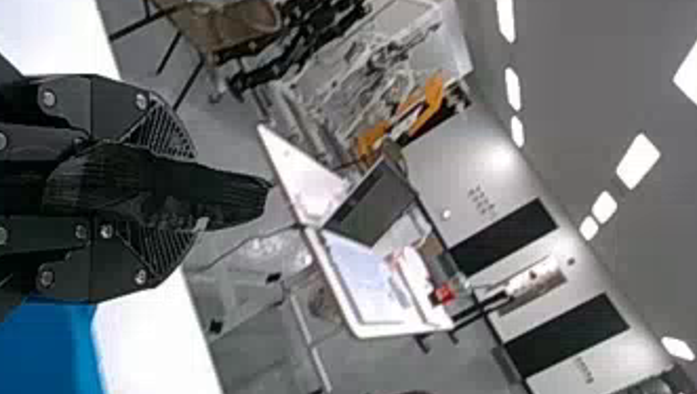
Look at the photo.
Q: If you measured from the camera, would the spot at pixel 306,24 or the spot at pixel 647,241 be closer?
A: the spot at pixel 306,24
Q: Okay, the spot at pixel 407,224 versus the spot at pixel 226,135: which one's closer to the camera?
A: the spot at pixel 407,224
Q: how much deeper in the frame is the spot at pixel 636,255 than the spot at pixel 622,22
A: approximately 2.92 metres
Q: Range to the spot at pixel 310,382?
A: approximately 2.21 metres
